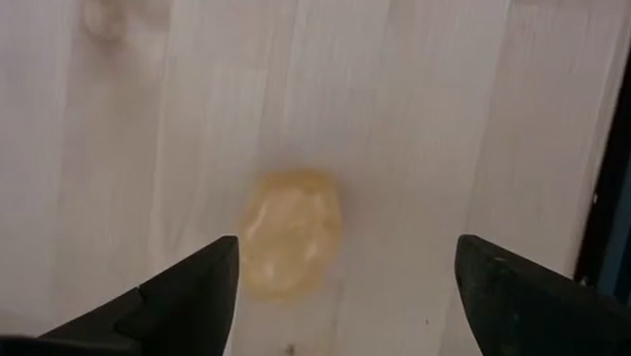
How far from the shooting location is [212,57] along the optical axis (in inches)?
6.13

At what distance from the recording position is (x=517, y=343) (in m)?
0.07

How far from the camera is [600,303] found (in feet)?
0.22

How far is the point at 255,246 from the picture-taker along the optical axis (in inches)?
6.14

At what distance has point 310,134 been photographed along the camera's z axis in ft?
0.51

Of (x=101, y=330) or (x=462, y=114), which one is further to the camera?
(x=462, y=114)

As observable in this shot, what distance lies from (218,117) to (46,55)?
7.5 cm

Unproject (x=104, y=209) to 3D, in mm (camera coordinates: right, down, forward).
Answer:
(-84, 13, 163)

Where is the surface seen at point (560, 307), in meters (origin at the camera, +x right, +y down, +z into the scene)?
(0.038, 0.020, 0.067)

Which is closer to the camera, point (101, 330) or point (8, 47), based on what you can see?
point (101, 330)

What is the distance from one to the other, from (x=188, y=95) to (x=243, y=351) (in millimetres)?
100

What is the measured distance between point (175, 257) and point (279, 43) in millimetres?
90

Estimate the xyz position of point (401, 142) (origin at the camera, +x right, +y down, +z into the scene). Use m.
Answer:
(0.031, -0.013, 0.151)

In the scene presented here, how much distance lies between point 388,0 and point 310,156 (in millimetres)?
61

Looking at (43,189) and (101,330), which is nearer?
(101,330)

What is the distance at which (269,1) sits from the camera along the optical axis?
15.3cm

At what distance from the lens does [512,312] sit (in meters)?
0.07

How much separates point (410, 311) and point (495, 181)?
2.18 inches

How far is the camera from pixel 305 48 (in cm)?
15.3

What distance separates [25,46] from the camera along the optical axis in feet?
0.53

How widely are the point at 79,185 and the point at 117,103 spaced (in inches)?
1.43
